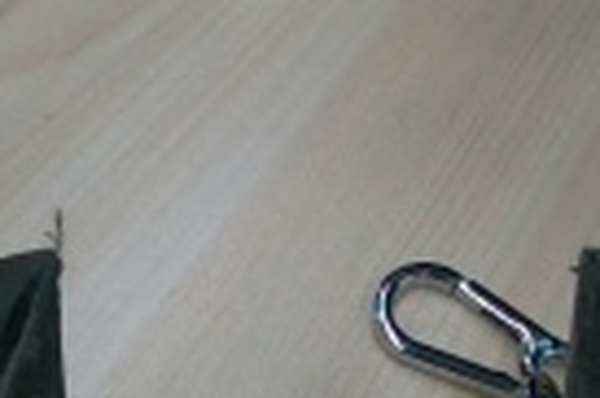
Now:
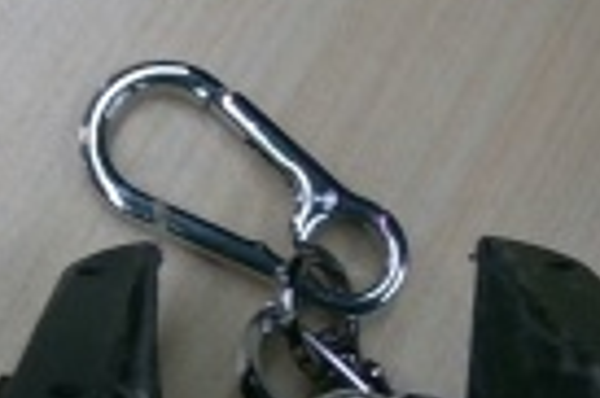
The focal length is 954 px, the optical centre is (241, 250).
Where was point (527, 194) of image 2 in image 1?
out of view
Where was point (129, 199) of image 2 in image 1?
[407, 346]
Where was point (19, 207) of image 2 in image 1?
[331, 353]
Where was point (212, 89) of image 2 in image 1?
[454, 280]
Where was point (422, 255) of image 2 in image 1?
out of view
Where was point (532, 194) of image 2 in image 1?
out of view
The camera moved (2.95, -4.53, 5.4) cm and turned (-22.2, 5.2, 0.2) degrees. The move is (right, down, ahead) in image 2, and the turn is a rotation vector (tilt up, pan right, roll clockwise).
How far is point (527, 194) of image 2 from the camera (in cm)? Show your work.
Match in image 1: out of view, so can't triangulate
Depth ≈ 13.5 cm
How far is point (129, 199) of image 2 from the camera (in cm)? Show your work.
Match in image 1: (407, 346)
Lens distortion: small
Without the rotation = (407, 346) rotated by (22.2, -5.2, -0.2) degrees = (322, -31)
Disparity in y = -31 - 199 = -230 px
Pixels from centre = -31 - 250 = -281 px
Depth = (focal length · move down - pixels from centre · move ahead) / disparity = (954 · (-4.53) - (-281) · 5.4) / (-230) = (-4321.62 - (-1517.4)) / (-230) = -2804.22 / (-230) = 12.2 cm
